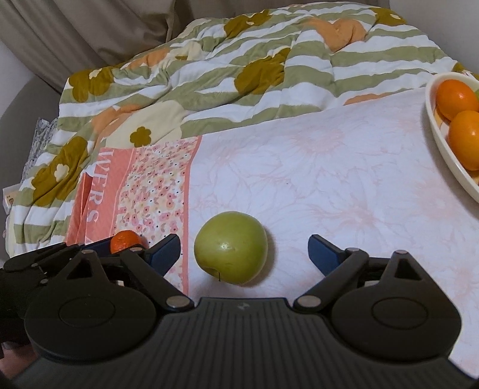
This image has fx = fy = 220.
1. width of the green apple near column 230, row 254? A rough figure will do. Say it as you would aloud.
Five centimetres.
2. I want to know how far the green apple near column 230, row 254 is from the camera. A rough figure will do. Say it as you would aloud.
Fourteen centimetres.
